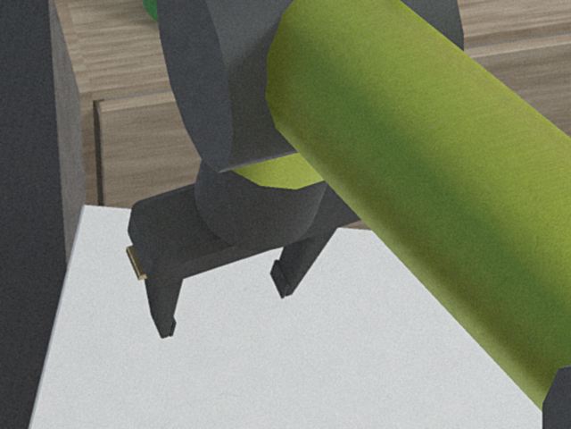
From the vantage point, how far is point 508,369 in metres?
0.64

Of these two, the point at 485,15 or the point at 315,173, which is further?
the point at 485,15

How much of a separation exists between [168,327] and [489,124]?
41.1 centimetres

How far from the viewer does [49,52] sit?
3.00 metres

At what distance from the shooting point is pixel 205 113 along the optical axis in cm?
84.0

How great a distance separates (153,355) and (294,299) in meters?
0.11

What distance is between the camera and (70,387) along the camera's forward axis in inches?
52.85

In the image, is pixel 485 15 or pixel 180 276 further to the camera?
pixel 485 15

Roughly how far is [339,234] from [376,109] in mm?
726

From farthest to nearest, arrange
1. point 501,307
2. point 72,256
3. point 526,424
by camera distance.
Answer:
1. point 72,256
2. point 526,424
3. point 501,307

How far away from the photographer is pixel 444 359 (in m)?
1.37

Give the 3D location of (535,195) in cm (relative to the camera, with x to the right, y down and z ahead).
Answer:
(7.8, -0.6, 64.2)

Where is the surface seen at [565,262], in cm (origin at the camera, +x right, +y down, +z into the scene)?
(8.3, 1.4, 61.3)

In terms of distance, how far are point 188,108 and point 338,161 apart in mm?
138

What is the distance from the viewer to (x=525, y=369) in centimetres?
61.9

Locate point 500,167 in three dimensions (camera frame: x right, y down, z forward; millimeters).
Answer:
(69, -15, 662)

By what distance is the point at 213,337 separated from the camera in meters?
1.38

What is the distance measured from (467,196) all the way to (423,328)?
0.73 metres

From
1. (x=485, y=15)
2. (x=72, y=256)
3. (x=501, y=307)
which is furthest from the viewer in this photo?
(x=485, y=15)

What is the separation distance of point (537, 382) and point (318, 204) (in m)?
0.36

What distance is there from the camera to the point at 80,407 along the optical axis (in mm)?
1331

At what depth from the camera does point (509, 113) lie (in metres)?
0.69

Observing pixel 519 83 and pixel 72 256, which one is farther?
pixel 519 83
